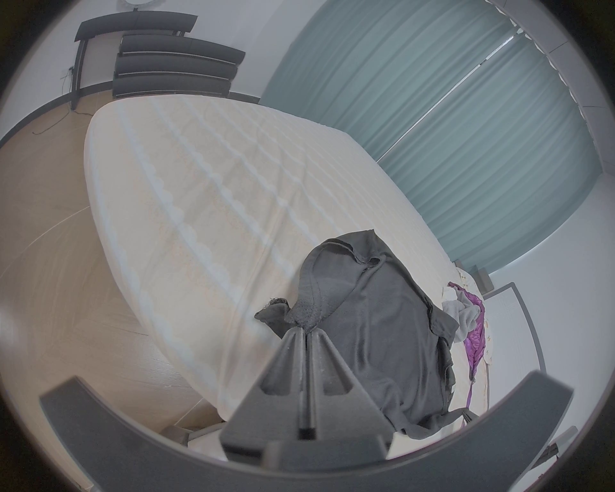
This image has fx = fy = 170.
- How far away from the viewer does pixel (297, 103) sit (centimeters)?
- 148.3 cm from the camera.
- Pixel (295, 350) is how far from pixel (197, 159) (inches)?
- Around 10.9 in, point to point.
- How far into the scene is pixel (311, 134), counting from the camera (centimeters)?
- 57.3 cm or so.
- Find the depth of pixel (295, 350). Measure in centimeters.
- 7.1 cm, roughly.
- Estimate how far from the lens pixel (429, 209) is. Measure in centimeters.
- Roughly 133.6 cm.
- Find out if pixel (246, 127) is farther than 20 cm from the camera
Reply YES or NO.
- YES
